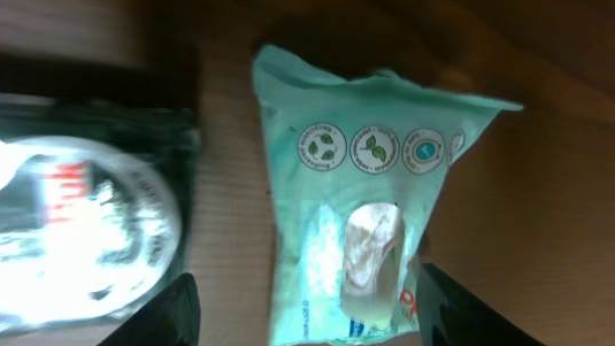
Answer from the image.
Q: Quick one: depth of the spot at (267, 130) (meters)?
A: 0.128 m
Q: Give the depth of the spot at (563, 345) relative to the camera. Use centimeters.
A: 29.6 cm
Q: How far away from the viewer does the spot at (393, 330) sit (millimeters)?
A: 157 mm
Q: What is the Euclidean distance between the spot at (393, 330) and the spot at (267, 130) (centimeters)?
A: 9.9 cm
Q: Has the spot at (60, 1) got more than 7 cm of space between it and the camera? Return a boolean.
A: True
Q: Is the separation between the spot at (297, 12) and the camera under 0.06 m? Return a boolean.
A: False
